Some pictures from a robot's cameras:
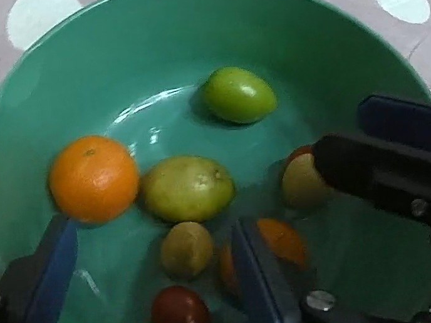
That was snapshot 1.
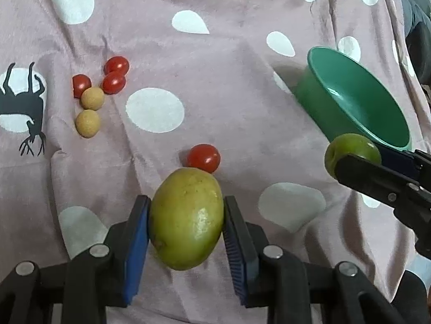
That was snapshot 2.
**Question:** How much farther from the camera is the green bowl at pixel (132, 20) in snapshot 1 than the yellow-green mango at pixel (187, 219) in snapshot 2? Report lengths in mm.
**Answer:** 111 millimeters.

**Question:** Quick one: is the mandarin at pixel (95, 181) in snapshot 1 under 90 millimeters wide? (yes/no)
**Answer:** Yes.

